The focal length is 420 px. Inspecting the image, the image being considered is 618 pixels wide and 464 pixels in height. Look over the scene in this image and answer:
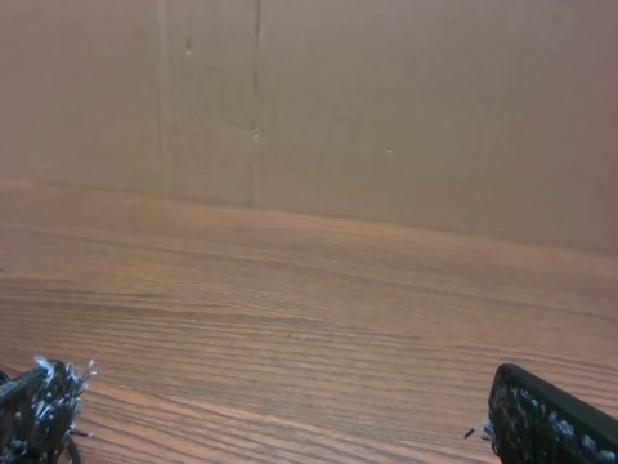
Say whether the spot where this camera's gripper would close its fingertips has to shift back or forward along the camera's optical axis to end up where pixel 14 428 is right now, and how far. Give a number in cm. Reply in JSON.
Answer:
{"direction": "back", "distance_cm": 2.5}

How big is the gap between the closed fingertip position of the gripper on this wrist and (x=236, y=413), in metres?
0.238

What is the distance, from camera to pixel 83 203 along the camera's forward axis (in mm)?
619

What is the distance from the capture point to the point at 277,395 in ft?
1.062

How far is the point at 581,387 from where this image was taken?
1.179ft

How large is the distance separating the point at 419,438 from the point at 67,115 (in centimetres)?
65.5

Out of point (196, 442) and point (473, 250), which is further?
point (473, 250)

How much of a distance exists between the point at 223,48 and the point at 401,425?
50.5 cm

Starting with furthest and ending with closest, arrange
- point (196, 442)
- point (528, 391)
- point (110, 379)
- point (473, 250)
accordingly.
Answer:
point (473, 250)
point (110, 379)
point (196, 442)
point (528, 391)

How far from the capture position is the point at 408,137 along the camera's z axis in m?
0.579

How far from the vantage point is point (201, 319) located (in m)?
0.397

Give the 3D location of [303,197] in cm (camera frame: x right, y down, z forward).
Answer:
(-1.0, -5.2, 63.6)

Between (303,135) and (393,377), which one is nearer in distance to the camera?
(393,377)

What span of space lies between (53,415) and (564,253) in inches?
25.43

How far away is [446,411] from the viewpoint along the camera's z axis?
32.4 centimetres

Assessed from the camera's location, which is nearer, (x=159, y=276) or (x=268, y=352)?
(x=268, y=352)

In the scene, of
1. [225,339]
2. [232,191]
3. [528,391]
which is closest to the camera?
[528,391]

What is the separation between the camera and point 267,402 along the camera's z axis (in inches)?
12.46

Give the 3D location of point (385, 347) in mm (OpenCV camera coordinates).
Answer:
(69, 105, 384)

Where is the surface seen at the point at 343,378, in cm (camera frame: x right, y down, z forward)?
(2.8, 12.0, 34.5)

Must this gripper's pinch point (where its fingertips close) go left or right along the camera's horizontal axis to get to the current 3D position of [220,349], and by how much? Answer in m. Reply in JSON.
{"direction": "left", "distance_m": 0.072}

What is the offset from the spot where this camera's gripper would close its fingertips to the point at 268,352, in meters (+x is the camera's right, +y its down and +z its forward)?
(-0.031, 0.071, 0.271)

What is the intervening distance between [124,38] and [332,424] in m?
0.570

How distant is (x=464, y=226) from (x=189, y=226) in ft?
1.292

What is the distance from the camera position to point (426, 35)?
0.528 m

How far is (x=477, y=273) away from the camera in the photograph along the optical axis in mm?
517

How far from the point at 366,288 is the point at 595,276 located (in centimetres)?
30.0
